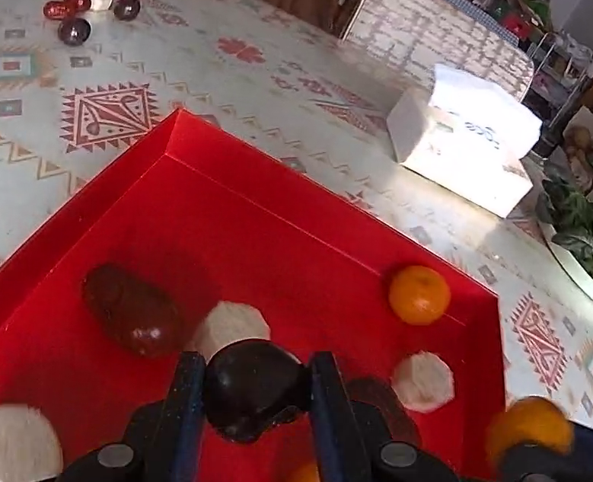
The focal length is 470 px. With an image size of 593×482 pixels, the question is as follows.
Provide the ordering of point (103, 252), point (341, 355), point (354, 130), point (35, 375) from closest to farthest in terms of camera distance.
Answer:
point (35, 375) < point (103, 252) < point (341, 355) < point (354, 130)

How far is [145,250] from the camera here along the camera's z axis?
0.734ft

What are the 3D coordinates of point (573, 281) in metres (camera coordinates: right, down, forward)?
(0.316, 0.045, 0.464)

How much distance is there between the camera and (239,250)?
0.836 feet

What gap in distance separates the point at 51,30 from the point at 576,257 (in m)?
0.568

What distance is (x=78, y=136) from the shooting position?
26.1 cm

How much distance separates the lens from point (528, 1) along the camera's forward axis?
393.9 cm

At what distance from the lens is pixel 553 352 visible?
1.133ft

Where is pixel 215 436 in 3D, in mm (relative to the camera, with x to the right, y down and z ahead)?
(-32, 80, 176)

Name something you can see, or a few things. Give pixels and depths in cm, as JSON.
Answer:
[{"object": "glossy dark fruit", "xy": [250, 391], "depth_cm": 10.8}]

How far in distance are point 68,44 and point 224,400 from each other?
1.112 feet

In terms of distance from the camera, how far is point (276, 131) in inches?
14.56

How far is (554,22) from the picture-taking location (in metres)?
4.026

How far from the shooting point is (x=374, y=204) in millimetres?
359

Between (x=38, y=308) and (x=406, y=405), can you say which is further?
(x=406, y=405)

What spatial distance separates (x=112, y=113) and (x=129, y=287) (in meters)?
0.167

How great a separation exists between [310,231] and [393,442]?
21.2 cm

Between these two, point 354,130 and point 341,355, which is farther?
point 354,130
